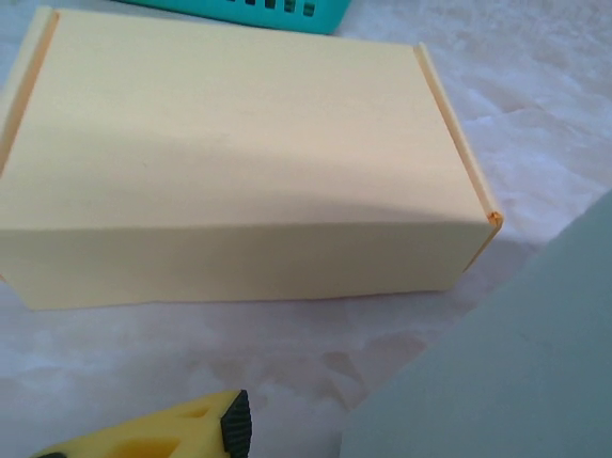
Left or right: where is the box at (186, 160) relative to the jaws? left
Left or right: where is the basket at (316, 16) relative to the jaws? left
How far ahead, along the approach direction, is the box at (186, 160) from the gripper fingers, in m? 0.054m
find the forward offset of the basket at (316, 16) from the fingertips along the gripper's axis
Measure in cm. 19.9cm
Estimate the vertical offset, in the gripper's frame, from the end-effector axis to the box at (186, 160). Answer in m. up by 0.044m
